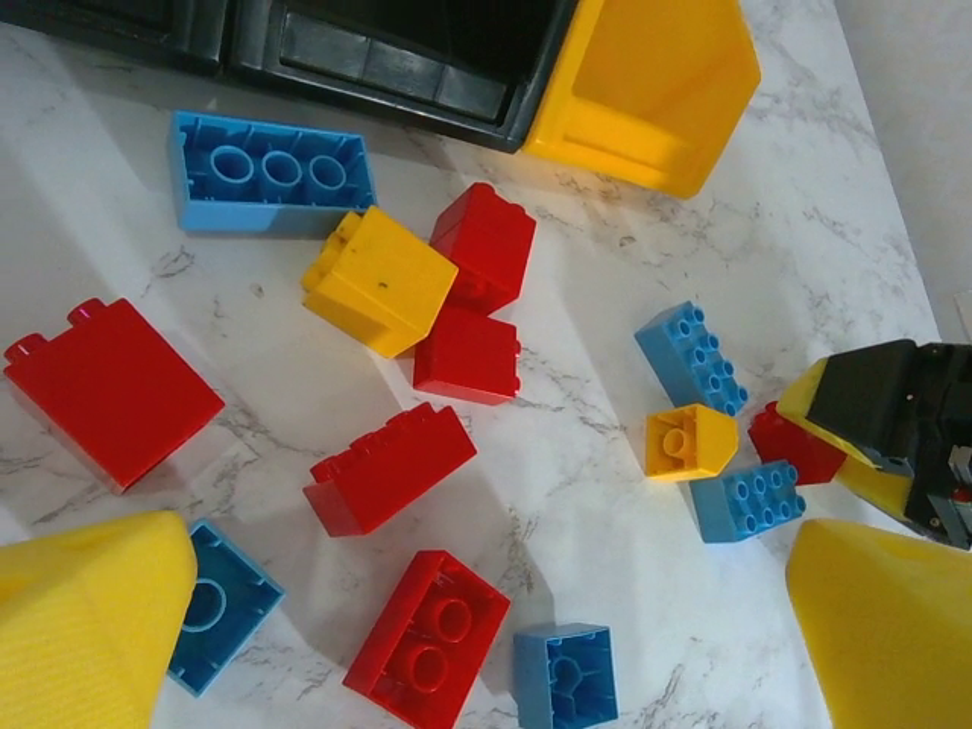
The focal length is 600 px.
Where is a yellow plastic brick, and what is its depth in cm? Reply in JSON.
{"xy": [375, 281], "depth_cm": 19.6}
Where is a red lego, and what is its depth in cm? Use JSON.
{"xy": [110, 383], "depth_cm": 14.7}
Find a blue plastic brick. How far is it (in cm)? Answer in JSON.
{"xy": [248, 175], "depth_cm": 19.2}
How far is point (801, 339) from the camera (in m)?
0.404
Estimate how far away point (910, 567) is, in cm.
7.3
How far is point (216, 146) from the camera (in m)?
0.197
